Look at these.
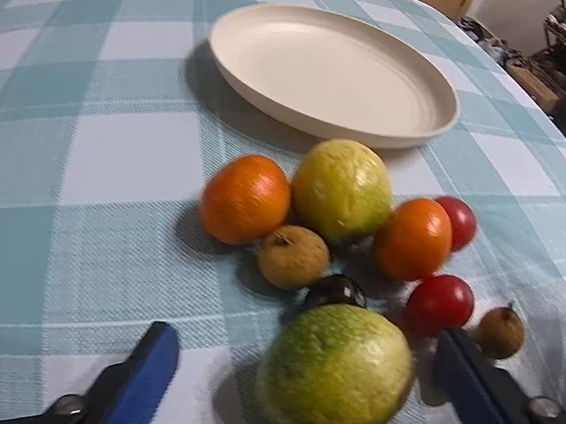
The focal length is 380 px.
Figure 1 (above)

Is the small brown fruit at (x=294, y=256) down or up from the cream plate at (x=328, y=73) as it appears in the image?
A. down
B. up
A

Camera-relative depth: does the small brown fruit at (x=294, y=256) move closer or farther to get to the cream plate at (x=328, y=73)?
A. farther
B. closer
A

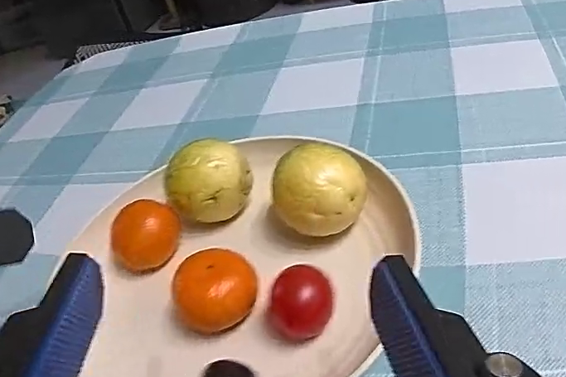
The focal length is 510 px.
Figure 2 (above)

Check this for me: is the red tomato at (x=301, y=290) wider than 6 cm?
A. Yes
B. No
B

